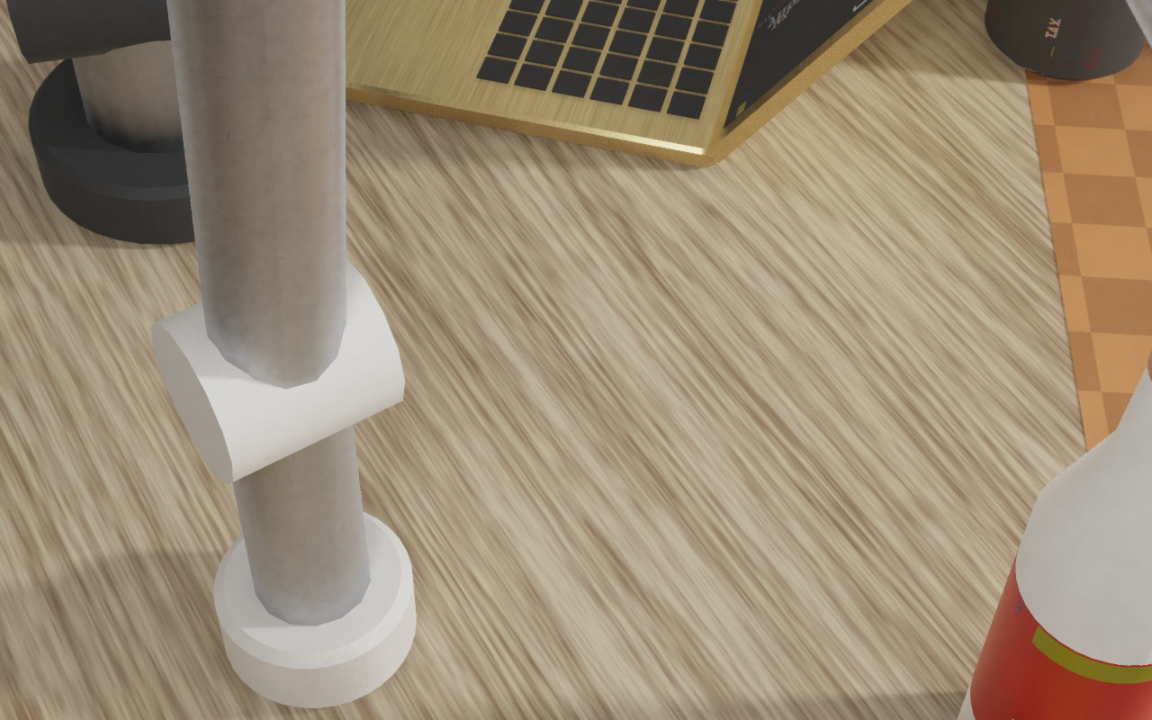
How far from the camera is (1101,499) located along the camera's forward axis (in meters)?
0.506

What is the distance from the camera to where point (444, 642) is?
2.185ft

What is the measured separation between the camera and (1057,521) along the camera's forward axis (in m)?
0.523

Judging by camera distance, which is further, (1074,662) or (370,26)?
(370,26)

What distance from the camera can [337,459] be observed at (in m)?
0.571

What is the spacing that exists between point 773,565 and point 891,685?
0.218 feet

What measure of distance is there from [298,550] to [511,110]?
320 mm

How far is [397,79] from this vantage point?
86.1cm

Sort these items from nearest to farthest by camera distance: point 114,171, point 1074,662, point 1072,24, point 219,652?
point 1074,662
point 219,652
point 114,171
point 1072,24

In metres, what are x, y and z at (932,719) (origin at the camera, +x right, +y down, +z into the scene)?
(0.131, 0.132, 0.648)

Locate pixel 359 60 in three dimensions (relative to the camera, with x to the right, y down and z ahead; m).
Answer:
(-0.106, -0.147, 0.870)

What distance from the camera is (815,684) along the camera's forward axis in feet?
2.156

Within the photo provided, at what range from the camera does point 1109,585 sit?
1.679 ft

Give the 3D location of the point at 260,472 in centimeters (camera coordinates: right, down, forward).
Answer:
(-10.0, 3.6, 56.3)

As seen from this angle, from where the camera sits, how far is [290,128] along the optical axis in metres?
0.434

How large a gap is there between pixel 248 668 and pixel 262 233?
224mm

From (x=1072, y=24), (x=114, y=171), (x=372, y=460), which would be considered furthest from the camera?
(x=1072, y=24)

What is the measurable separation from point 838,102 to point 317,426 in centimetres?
42.1

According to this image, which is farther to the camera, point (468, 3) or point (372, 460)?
point (468, 3)

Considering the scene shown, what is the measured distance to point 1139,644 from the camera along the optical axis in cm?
52.3

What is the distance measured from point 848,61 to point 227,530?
40.3 cm

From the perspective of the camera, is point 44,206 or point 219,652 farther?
point 44,206

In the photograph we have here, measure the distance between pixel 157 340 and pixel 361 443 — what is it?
0.622ft
